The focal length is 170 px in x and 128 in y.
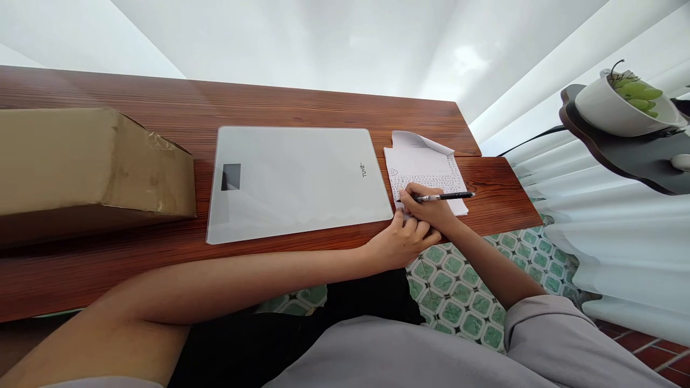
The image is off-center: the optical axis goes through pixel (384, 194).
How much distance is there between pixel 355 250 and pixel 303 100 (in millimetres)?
435

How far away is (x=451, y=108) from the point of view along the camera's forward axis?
1.651 ft

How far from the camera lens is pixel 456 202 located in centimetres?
35.5

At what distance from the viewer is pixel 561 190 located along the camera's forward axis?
83.8cm

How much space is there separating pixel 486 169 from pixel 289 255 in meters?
0.473

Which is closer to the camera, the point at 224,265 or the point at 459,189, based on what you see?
the point at 224,265

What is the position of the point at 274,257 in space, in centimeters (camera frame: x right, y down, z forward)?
(-13.4, 10.2, 20.8)

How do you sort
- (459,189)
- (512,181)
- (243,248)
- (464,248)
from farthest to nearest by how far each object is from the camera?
(512,181), (459,189), (464,248), (243,248)

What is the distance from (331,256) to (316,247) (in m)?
0.054

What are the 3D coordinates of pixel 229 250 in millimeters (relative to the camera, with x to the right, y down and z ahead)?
(-215, 103, 236)

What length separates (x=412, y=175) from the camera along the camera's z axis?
361 millimetres

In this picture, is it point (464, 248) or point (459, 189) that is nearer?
point (464, 248)

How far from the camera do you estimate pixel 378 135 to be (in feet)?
1.240

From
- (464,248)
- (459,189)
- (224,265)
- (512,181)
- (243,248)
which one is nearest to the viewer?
(224,265)

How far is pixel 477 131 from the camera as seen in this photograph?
22.09 inches

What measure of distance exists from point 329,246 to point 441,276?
0.731m

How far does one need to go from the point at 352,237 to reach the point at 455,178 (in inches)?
11.11

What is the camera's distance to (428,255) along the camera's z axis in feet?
2.647

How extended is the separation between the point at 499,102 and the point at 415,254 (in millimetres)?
543

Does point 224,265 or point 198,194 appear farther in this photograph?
point 198,194

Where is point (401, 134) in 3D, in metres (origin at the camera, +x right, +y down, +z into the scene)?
(0.037, -0.181, 0.390)

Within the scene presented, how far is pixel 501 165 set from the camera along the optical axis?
45.1 cm

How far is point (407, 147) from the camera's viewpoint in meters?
0.389
